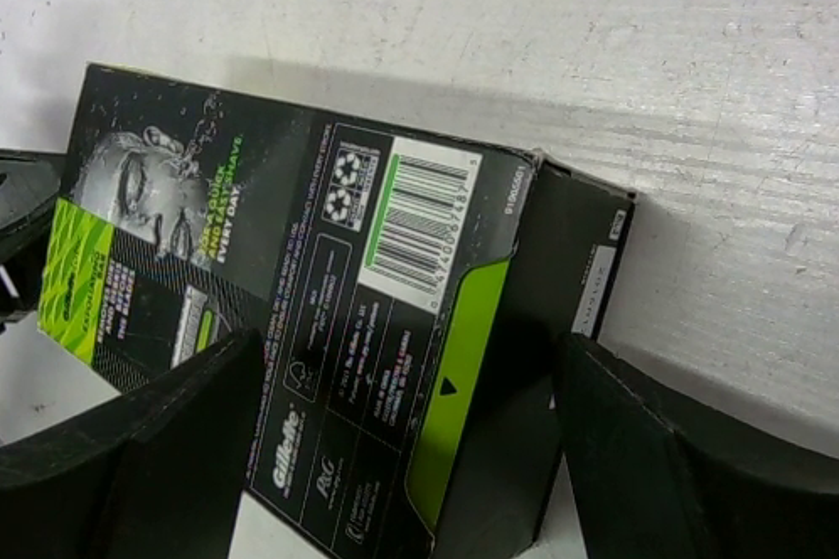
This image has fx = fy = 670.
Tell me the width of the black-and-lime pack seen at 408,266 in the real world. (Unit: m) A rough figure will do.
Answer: I'd estimate 0.09 meters.
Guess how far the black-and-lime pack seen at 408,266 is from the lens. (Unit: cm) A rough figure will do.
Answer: Looks like 13 centimeters.
